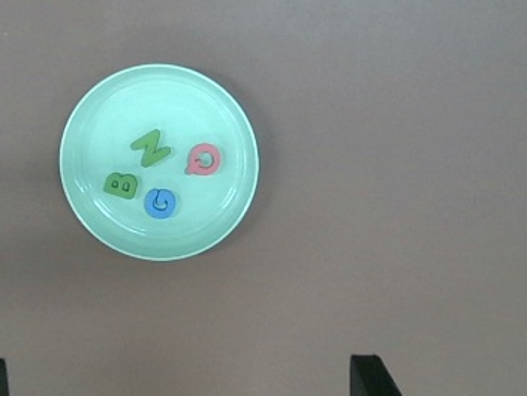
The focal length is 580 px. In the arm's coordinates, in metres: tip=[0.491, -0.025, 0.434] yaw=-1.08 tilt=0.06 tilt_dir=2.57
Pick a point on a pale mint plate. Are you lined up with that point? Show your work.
Pale mint plate: at (159, 144)
Where the gripper would land: (226, 151)
Offset right in the image: about -0.069 m
Offset up in the image: about 0.007 m
Image right, in the arm's axes = (cos(yaw), sin(yaw)) = (cos(-1.08), sin(-1.08)) = (0.471, -0.882)
Image up, in the arm's axes = (-sin(yaw), cos(yaw)) = (0.882, 0.471)
Move = offset right * image right + offset up * image up = -0.069 * (0.471, -0.882) + 0.007 * (0.882, 0.471) = (-0.026, 0.064) m
Target = tip + move = (0.491, -0.025) + (-0.026, 0.064) = (0.465, 0.039) m
Length of the move = sqrt((-0.026)^2 + 0.064^2) = 0.069 m
Lined up (within 0.02 m)? 0.069 >= 0.02, so no
